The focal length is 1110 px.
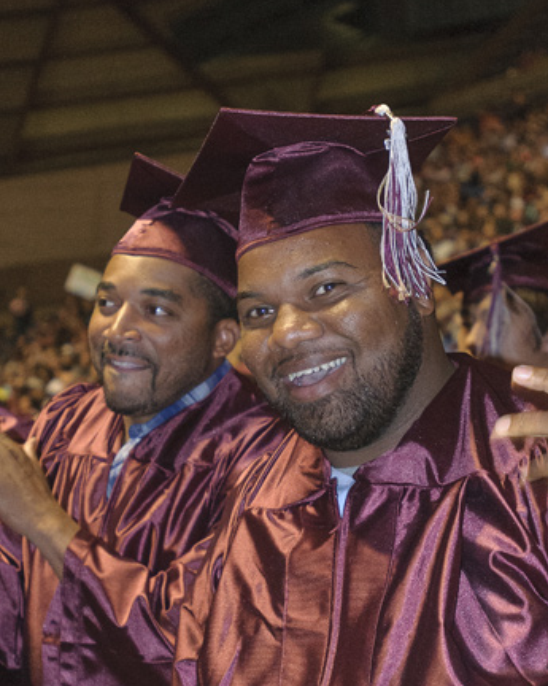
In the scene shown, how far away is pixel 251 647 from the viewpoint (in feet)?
5.91

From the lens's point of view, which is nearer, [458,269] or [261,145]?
[261,145]

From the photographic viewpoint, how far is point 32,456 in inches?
101

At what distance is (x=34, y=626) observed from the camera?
97.0 inches

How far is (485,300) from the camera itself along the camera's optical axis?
360 cm

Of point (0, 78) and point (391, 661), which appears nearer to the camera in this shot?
point (391, 661)

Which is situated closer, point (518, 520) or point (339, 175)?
point (518, 520)

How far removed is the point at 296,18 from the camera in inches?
568

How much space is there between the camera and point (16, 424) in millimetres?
3231

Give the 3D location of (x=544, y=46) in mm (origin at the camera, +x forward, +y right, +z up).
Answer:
(14167, 3432, 3760)

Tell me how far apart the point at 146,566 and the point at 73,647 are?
0.75 ft

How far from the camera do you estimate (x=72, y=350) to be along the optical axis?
553 inches

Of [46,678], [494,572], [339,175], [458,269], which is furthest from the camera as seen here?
[458,269]

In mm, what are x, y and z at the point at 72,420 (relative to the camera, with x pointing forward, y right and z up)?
(2949, -534, -205)

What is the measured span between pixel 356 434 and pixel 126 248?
106 cm

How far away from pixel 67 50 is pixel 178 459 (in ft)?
43.2

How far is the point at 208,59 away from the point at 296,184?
44.8ft

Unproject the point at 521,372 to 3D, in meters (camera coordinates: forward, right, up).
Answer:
(1.39, 0.31, -0.04)

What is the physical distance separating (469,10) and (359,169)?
13.3 metres

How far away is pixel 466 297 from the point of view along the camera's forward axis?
12.1 ft

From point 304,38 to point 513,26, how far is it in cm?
273

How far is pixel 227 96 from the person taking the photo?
15.7 meters

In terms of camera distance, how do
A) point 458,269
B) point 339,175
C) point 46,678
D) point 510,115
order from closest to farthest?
point 339,175 < point 46,678 < point 458,269 < point 510,115
